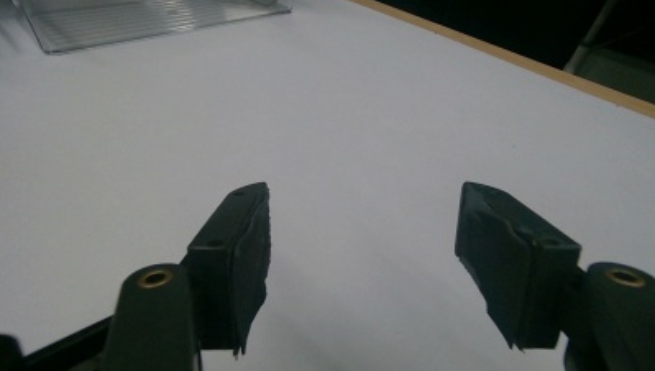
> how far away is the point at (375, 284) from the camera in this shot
16.3 cm
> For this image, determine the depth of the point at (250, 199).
8.8 cm
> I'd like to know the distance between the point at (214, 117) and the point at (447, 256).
17.6 cm
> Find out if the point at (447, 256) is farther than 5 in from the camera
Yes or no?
yes
